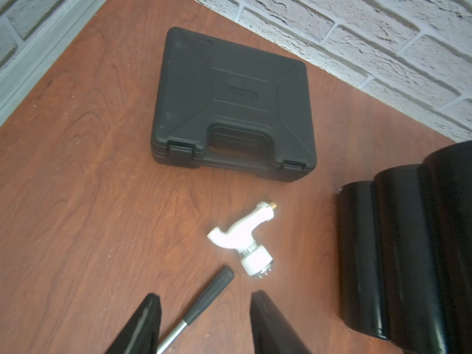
**Does a 45 cm opening suffice to grasp the tool case across its width? (yes/no)**
yes

**What's the depth to the tool case? Roughly is fine.**
Estimated at 27 cm.

